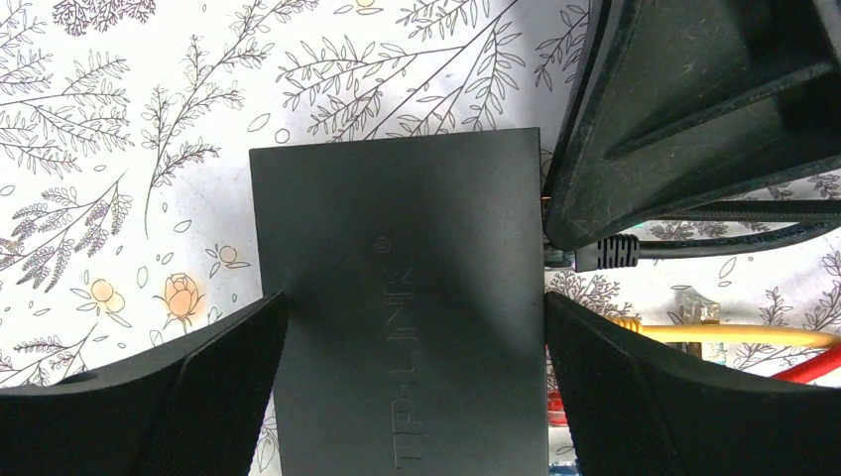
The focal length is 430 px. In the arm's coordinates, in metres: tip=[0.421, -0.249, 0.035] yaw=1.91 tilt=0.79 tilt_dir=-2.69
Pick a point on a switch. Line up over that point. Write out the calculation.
Switch: pixel (397, 228)
Where the gripper would land: (416, 296)
Offset right in the image ~ -0.006 m
Offset up in the image ~ 0.023 m
Image right, in the arm's axes = (cos(yaw), sin(yaw)) = (cos(1.91), sin(1.91)) = (-0.333, 0.943)
Image up, in the arm's axes = (-sin(yaw), cos(yaw)) = (-0.943, -0.333)
Move = offset right * image right + offset up * image up = -0.006 * (-0.333, 0.943) + 0.023 * (-0.943, -0.333) = (-0.020, -0.013) m
Target = tip + move = (0.421, -0.249) + (-0.020, -0.013) = (0.401, -0.262) m
Distance to move = sqrt((-0.020)**2 + (-0.013)**2) = 0.024 m
Lined up to begin with (within 0.02 m)? 0.024 >= 0.02, so no
